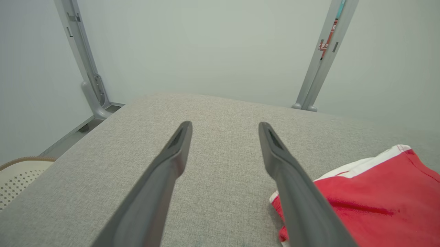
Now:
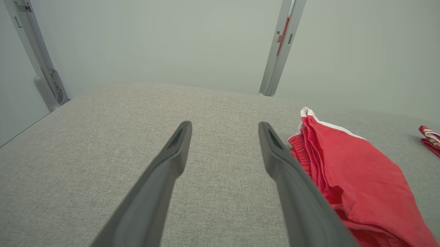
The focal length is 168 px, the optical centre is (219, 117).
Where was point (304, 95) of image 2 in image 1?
[347, 107]
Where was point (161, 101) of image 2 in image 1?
[204, 117]
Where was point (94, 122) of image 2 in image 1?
[143, 139]
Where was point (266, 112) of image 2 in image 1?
[315, 133]
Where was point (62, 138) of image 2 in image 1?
[114, 155]
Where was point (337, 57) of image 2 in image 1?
[388, 67]
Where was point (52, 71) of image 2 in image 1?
[96, 76]
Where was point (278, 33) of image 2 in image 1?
[322, 41]
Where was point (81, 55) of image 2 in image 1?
[122, 62]
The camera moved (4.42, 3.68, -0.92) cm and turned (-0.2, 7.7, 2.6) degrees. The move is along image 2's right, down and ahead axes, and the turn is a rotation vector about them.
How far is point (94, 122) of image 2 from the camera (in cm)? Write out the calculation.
Same point in image 1: (143, 139)
Lens distortion: small
With the camera's turn undone = (143, 139) rotated by (0.2, -7.7, -2.6) degrees = (115, 144)
Shift in y = 144 − 122 = 22 px
Pixels from centre = 144 − 117 = 27 px
Depth = (focal length × move down − pixels from centre × move ahead) ÷ shift = (168 × 3.68 − 27 × (-0.92)) ÷ 22 = (618.24 − (-24.84)) ÷ 22 = 643.08 ÷ 22 = 29.2 cm
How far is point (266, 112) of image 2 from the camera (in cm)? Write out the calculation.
Same point in image 1: (315, 133)
Lens distortion: small
With the camera's turn undone = (315, 133) rotated by (0.2, -7.7, -2.6) degrees = (288, 128)
Shift in x = 288 − 266 = 22 px
Pixels from centre = 288 − 219 = 69 px
Depth = (focal length × move right − pixels from centre × move ahead) ÷ shift = (168 × 4.42 − 69 × (-0.92)) ÷ 22 = (742.56 − (-63.48)) ÷ 22 = 806.04 ÷ 22 = 36.6 cm
